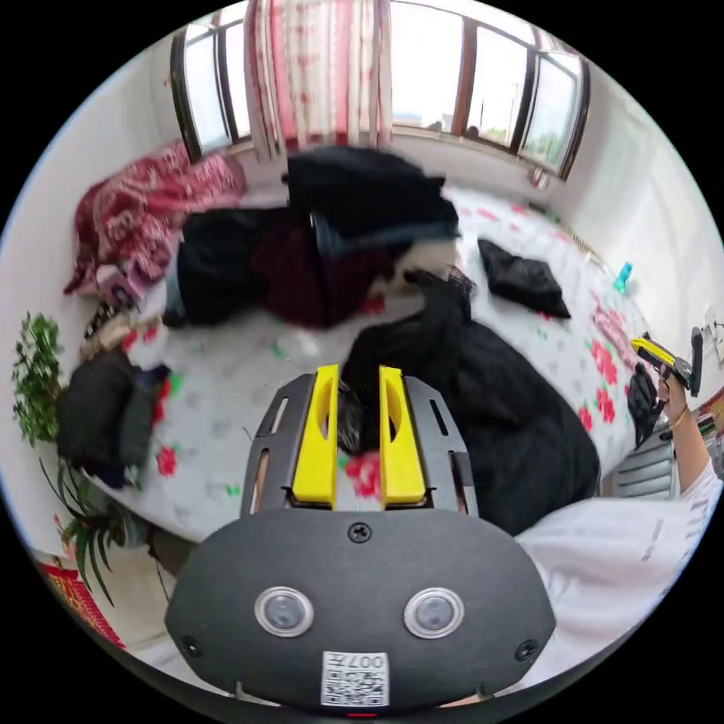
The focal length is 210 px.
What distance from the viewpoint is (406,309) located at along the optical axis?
69.5 centimetres

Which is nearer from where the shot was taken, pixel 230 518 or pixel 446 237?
pixel 230 518

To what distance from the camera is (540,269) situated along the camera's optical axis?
73.3 cm

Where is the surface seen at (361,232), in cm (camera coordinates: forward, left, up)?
(54.3, 1.5, 38.9)

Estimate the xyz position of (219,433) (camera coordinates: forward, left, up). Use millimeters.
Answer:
(487, 409, -183)

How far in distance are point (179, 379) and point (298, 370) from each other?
1.488 ft

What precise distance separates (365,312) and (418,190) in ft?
1.344

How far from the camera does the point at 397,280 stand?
68.1cm

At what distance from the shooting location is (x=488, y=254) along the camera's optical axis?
76.1cm

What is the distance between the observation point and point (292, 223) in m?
0.546

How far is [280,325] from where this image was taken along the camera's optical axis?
0.667 m

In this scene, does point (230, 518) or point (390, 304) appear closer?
point (230, 518)

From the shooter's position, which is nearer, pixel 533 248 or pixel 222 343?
pixel 222 343

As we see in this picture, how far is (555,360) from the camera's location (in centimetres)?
60.6

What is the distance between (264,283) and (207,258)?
0.210 metres

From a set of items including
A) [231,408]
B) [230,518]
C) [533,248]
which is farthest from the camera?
[533,248]

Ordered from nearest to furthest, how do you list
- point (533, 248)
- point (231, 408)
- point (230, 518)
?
point (230, 518), point (231, 408), point (533, 248)

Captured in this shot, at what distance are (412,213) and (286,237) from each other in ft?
1.251

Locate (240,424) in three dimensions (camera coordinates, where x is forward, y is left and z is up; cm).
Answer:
(50.3, 34.3, -15.5)

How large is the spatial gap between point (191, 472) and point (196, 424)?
0.141 metres

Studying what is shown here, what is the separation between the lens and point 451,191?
1447 millimetres

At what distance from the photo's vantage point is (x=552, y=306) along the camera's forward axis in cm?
69.4

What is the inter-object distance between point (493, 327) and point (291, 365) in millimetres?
687
